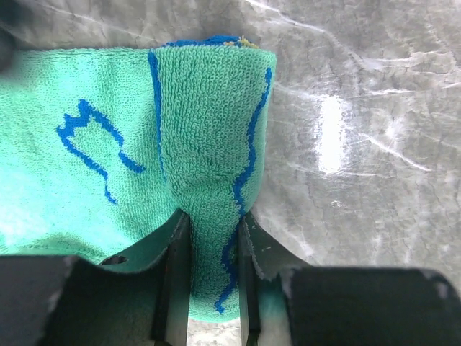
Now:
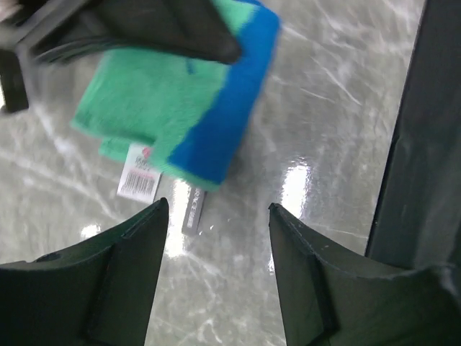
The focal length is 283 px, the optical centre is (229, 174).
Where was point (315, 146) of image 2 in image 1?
[368, 237]
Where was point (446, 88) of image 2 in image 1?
out of view
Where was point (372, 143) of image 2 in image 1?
[453, 216]
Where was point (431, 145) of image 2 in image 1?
out of view
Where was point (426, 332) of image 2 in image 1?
on the gripper
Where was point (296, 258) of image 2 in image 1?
on the gripper
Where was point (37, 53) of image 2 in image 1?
moved
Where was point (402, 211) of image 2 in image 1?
out of view
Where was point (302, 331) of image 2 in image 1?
on the gripper
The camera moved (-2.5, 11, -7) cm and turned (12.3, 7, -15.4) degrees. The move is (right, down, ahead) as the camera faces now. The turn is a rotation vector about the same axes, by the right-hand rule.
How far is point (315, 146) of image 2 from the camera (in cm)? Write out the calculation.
In image 1: (368, 237)
Lens distortion: small
With the camera's turn undone = (368, 237) rotated by (-12.3, -7, 15.4) degrees = (307, 332)
Disparity in y = 332 − 146 = 186 px
Pixels from centre = 332 − 174 = 158 px
Depth = (focal length × move down − pixels from centre × move ahead) / disparity = (283 × 11 − 158 × (-7)) / 186 = (3113 − (-1106)) / 186 = 4219 / 186 = 22.7 cm
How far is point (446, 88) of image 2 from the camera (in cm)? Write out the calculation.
In image 1: out of view, so can't triangulate
Depth ≈ 21.4 cm
